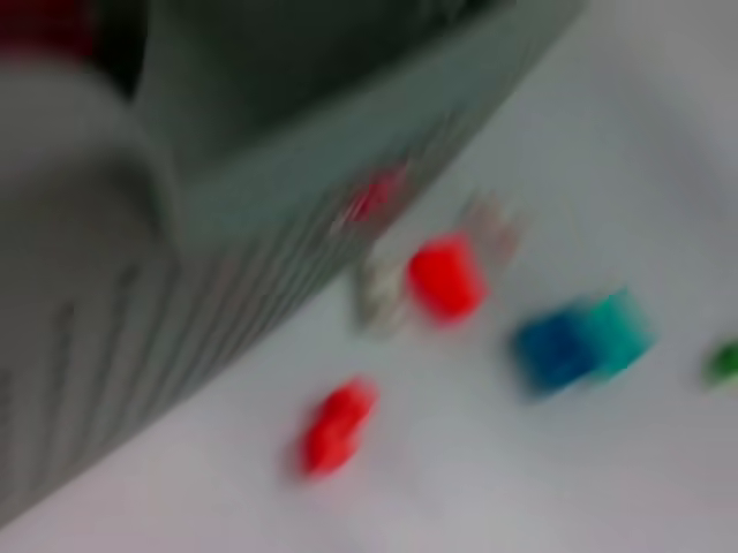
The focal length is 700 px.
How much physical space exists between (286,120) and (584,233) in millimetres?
162

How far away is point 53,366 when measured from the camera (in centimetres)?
11.4

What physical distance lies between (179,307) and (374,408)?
0.15m

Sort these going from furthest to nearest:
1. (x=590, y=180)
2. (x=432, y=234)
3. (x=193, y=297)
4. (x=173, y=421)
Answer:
(x=590, y=180) → (x=432, y=234) → (x=173, y=421) → (x=193, y=297)

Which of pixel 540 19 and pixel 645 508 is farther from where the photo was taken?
pixel 645 508

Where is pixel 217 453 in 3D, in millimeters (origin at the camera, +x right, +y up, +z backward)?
(-50, -60, -243)

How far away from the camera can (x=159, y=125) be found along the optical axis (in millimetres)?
287

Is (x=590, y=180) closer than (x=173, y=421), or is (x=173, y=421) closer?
(x=173, y=421)

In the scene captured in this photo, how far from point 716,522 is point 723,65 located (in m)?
0.31

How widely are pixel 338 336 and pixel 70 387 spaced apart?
0.16 meters

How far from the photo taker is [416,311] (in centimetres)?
30.1

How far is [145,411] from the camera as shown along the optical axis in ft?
0.67

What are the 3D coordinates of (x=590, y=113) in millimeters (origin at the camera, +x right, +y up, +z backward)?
(131, 96, -403)

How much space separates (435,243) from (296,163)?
21.6 centimetres

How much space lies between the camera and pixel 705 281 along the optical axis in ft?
1.25

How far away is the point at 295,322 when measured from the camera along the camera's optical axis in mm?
277

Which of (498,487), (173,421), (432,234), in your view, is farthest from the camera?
(432,234)

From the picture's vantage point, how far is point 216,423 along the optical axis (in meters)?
0.25

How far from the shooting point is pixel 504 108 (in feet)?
1.24

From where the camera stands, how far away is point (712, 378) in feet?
1.17

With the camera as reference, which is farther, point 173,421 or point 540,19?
point 173,421

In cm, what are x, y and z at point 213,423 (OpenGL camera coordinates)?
(-5.2, -5.0, -24.7)

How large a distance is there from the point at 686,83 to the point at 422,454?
321 mm
